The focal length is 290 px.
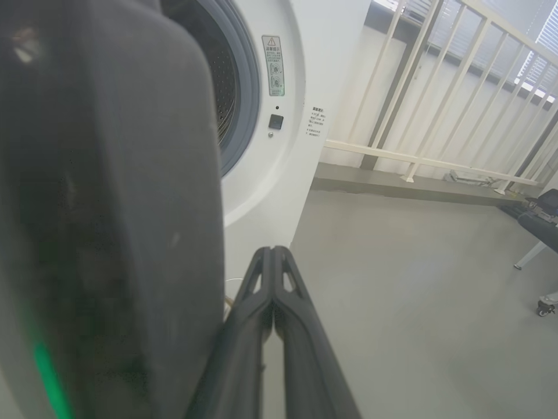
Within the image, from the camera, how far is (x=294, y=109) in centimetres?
46.0

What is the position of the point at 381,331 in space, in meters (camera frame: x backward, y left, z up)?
(-0.767, -0.268, -0.320)

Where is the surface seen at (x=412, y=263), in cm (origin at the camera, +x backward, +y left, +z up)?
(-109.5, -50.4, -20.2)

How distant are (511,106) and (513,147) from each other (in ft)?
1.13

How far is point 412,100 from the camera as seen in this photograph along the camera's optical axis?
1387 mm

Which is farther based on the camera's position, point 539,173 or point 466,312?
point 539,173

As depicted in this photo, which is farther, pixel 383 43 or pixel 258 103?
pixel 383 43

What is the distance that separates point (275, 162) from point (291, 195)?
71mm

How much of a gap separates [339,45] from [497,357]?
91.0 centimetres

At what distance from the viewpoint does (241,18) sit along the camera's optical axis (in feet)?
1.20

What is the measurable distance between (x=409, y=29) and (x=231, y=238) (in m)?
1.25

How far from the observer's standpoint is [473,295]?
3.315 ft

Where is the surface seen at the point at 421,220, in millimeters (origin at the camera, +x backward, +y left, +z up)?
(-1445, -711, -56)

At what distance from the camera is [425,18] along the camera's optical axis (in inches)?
45.76

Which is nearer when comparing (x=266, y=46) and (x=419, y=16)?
(x=266, y=46)

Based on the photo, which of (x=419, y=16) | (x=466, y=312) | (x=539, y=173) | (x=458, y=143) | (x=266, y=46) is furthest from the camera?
(x=539, y=173)

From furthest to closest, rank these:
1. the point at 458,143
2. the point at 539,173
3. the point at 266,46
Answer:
the point at 539,173 > the point at 458,143 > the point at 266,46

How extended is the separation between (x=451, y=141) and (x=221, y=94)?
5.146 ft

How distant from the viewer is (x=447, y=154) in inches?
63.96

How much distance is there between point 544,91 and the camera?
158.7 cm

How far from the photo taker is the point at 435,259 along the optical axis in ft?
3.81

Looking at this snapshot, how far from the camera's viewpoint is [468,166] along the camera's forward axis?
5.719 feet

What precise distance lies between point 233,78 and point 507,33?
1.55 m
